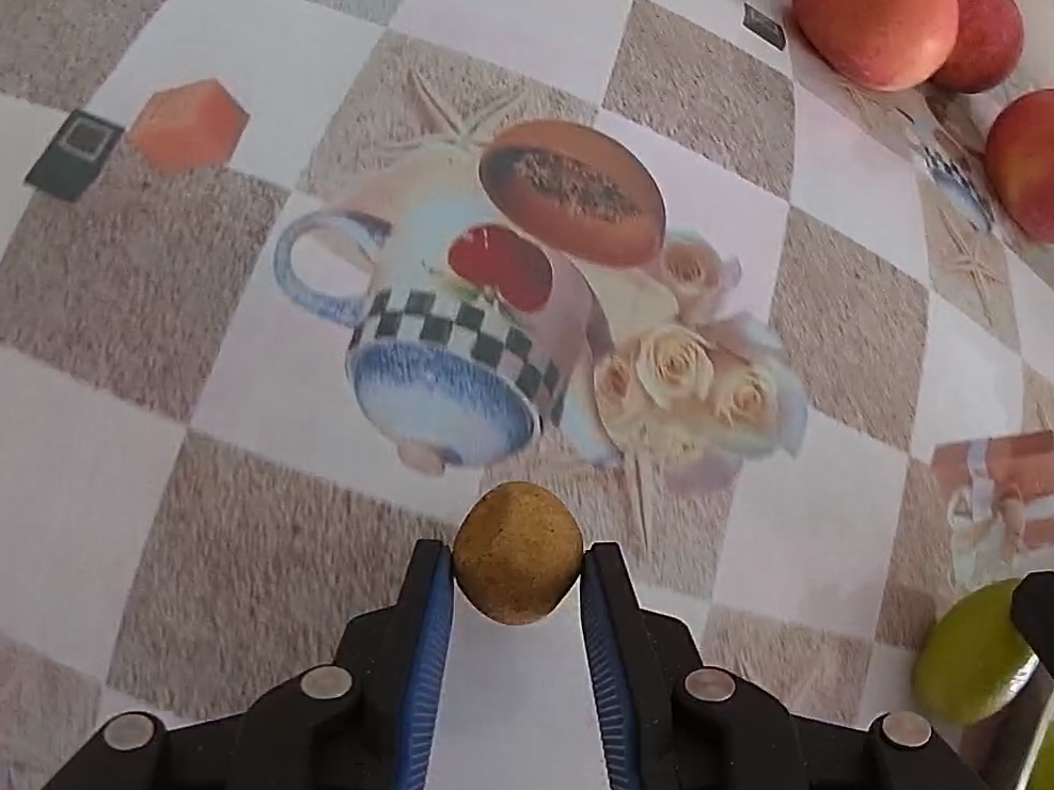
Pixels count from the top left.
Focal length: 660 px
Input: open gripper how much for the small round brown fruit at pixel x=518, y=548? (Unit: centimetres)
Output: About 2.3 centimetres.
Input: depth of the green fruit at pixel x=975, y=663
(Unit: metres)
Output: About 0.149 metres.
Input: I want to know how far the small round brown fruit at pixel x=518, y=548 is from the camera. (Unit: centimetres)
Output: About 11.3 centimetres.
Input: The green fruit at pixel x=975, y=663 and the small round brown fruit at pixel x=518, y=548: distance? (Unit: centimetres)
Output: About 15.5 centimetres.
